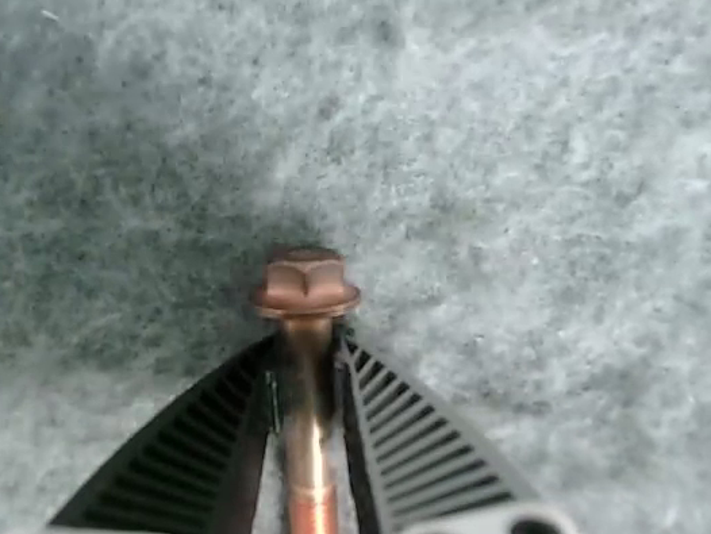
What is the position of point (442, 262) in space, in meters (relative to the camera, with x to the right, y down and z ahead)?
(0.018, -0.001, 0.124)

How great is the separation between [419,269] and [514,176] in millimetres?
26

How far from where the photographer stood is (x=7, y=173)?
11.4cm

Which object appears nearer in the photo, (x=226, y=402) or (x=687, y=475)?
(x=226, y=402)

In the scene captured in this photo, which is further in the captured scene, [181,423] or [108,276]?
[108,276]

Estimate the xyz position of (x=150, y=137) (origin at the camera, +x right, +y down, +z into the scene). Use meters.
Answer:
(-0.039, -0.025, 0.116)

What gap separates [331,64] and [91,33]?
46mm

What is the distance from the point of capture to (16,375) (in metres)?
0.119

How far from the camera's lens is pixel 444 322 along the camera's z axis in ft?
0.411

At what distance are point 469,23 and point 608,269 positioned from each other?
0.057m

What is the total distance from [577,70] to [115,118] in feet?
0.296

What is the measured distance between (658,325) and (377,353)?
0.061 m

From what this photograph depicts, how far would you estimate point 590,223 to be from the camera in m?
0.126

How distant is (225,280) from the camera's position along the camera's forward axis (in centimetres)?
12.0

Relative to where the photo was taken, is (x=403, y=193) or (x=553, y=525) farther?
(x=403, y=193)

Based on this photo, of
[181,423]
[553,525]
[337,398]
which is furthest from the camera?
[337,398]

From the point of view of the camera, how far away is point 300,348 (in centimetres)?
11.3

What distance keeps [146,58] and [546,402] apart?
10.5 cm

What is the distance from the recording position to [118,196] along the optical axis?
116mm

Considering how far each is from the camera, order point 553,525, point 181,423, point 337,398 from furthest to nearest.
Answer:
1. point 337,398
2. point 181,423
3. point 553,525

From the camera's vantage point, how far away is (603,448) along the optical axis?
13.2 cm

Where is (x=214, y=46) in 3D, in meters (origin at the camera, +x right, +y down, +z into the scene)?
(-0.027, -0.042, 0.115)

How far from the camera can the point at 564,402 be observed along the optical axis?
5.10 inches
